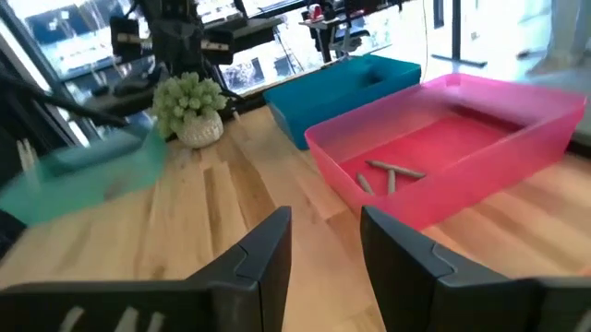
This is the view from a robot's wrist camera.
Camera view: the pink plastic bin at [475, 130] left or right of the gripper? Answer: The lateral correction needed for the pink plastic bin at [475, 130] is to the right.
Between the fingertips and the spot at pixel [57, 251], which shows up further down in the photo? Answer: In the photo, the spot at pixel [57, 251] appears further down.
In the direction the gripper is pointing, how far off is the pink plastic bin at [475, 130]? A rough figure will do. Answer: The forward offset of the pink plastic bin at [475, 130] from the gripper's fingertips along the gripper's axis is 31 cm.
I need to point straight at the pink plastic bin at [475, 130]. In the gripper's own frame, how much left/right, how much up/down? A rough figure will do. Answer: In the tool frame, pointing the fingers straight at the pink plastic bin at [475, 130] calls for a shift of 23 cm right and 4 cm down.
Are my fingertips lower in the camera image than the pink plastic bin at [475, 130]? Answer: Yes.
